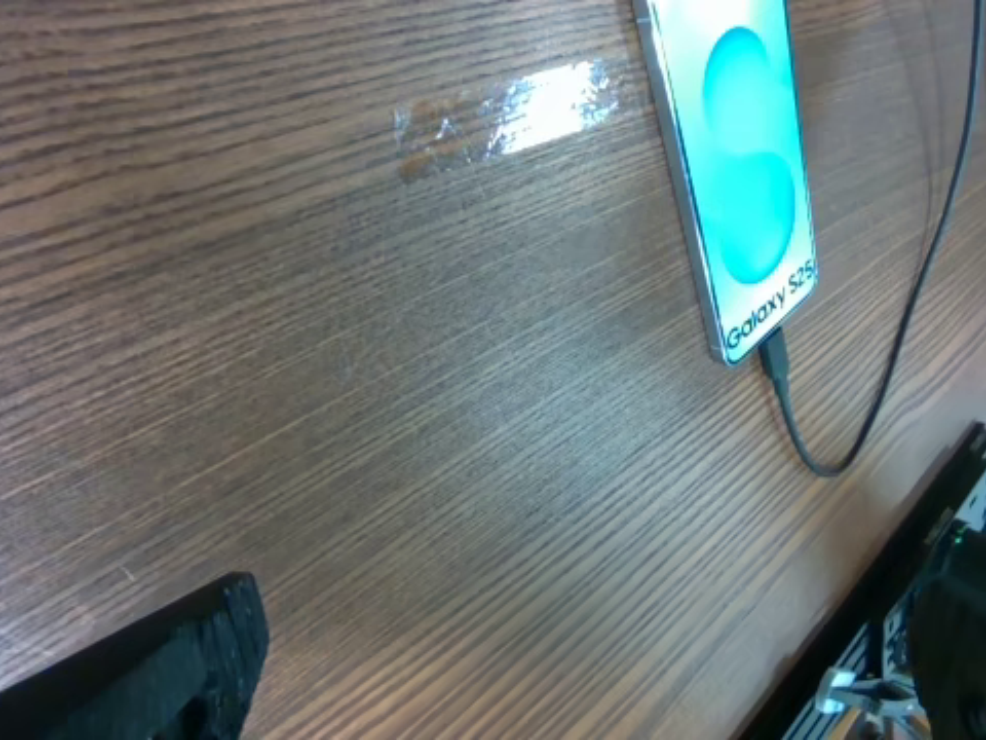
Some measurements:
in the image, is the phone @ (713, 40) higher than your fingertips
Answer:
Yes.
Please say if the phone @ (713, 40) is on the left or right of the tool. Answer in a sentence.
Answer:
In this image, the phone @ (713, 40) sits on the gripper's right.
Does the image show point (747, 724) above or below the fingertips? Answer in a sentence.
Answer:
In the image, point (747, 724) is below the fingertips.
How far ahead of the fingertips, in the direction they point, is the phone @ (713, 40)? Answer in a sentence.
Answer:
In the gripper's forward direction, the gap from the tips to the phone @ (713, 40) measures 17.4cm.
